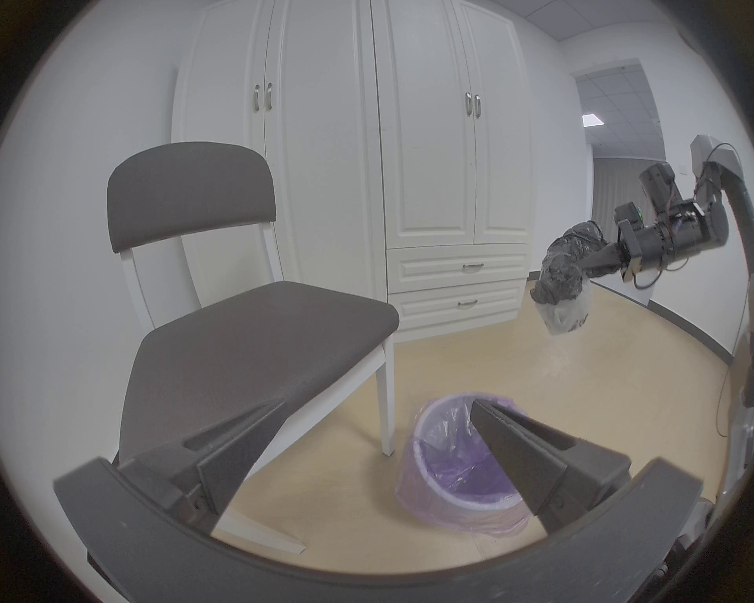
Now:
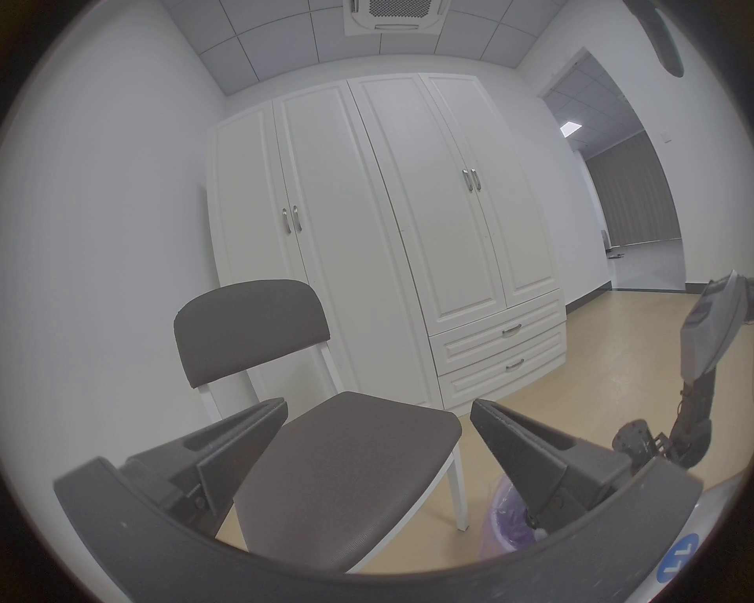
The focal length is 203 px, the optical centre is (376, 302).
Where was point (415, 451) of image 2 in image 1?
[338, 332]
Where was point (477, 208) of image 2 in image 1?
[471, 134]
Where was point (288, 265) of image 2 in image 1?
[249, 145]
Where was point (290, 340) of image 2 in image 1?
[229, 210]
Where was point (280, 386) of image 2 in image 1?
[221, 276]
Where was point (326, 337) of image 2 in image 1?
[272, 217]
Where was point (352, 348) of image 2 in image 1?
[303, 245]
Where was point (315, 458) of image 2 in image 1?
[226, 332]
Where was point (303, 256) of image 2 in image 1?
[267, 137]
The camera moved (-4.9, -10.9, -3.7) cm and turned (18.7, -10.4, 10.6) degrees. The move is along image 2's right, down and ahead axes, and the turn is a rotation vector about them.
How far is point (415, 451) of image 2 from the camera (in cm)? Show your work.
Match in image 1: (338, 332)
Lens distortion: too large to triangulate
Depth by eye ≈ 27.1 cm
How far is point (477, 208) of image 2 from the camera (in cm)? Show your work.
Match in image 1: (471, 134)
Lens distortion: too large to triangulate
Depth by eye ≈ 79.3 cm
